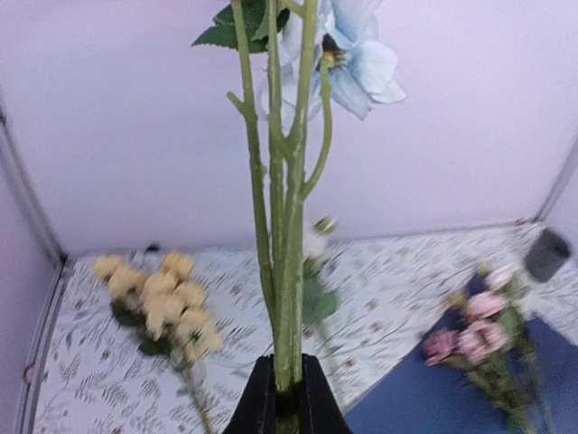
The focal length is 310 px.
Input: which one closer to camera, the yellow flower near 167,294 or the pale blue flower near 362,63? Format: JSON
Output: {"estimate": "pale blue flower"}
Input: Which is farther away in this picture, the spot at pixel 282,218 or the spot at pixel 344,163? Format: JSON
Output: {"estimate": "spot at pixel 344,163"}
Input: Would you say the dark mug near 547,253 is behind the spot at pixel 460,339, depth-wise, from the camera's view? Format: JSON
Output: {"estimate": true}
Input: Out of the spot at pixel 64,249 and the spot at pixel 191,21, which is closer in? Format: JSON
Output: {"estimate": "spot at pixel 191,21"}
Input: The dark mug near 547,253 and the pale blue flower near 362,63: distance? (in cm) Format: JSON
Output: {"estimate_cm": 62.9}
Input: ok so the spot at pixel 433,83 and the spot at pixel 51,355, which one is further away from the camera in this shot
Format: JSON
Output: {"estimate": "spot at pixel 433,83"}
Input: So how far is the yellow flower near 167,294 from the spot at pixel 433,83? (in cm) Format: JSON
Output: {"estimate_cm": 49.5}
